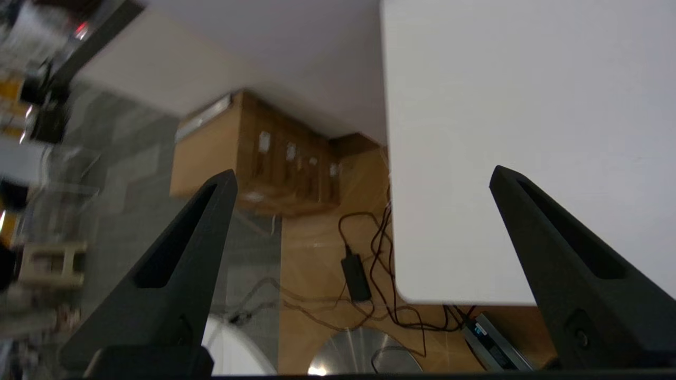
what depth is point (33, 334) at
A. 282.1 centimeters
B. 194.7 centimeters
A.
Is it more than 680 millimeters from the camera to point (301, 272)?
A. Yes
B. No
A.
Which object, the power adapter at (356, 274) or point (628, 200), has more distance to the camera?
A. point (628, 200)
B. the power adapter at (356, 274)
B.
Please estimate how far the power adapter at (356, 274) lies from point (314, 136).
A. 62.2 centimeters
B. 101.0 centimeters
A.
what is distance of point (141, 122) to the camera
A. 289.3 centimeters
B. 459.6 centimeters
A.
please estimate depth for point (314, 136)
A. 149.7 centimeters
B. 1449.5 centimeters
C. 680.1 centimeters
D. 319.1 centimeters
A.
